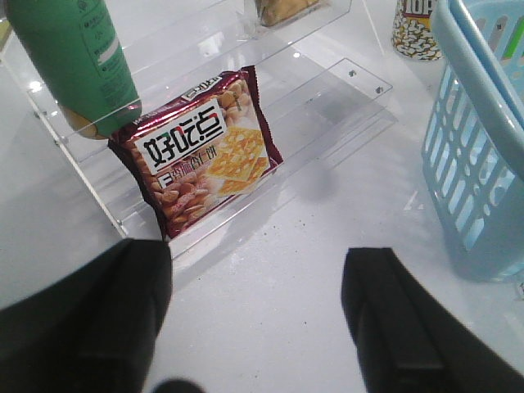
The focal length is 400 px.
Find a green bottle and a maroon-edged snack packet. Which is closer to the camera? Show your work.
Green bottle: at (68, 37), depth ≈ 27.8 cm
Maroon-edged snack packet: at (199, 151), depth ≈ 35.7 cm
Compare the depths: 27.8 < 35.7
Closer to the camera: green bottle
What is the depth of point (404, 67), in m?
0.550
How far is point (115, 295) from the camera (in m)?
0.088
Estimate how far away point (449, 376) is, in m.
0.069
